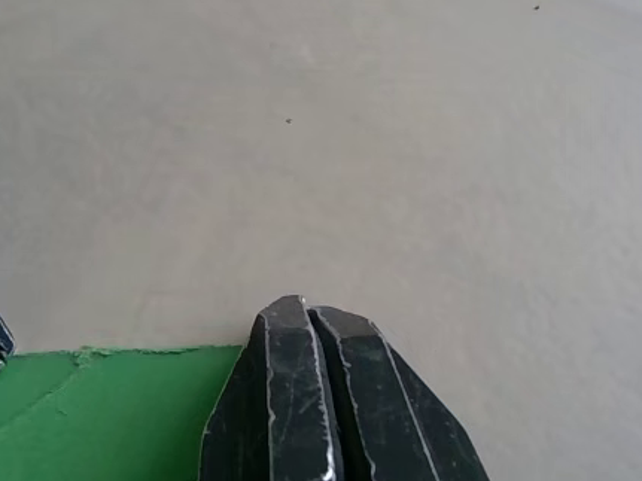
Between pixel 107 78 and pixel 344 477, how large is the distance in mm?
127

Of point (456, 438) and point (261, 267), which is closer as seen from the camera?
point (456, 438)

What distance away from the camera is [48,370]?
9.8 cm

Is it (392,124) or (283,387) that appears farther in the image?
(392,124)

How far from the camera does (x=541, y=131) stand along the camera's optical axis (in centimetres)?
13.8

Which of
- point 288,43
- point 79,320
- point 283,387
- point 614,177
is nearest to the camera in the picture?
point 283,387

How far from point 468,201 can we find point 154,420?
0.252 feet

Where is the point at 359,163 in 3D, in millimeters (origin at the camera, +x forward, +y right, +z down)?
(132, 8, -17)

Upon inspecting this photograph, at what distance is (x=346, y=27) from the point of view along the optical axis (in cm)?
16.1

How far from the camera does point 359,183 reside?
0.128m

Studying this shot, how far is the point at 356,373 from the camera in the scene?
2.78 inches

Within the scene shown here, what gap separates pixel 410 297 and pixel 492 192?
0.033m

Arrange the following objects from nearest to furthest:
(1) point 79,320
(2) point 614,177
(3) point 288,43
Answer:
(1) point 79,320 → (2) point 614,177 → (3) point 288,43

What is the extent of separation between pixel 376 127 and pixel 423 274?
0.042 meters

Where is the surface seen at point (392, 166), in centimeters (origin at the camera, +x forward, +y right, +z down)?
(13.1, 1.6, -1.6)

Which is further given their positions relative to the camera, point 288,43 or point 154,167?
point 288,43

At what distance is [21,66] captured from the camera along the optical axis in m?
0.154

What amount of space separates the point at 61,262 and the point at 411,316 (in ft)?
0.231

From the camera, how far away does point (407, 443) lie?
0.063 m

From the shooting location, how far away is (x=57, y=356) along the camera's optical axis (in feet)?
0.328

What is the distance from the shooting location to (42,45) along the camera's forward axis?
0.522 feet

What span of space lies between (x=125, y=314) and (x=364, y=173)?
0.059 metres

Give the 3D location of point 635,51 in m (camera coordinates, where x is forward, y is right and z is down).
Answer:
(0.156, 0.080, -0.048)
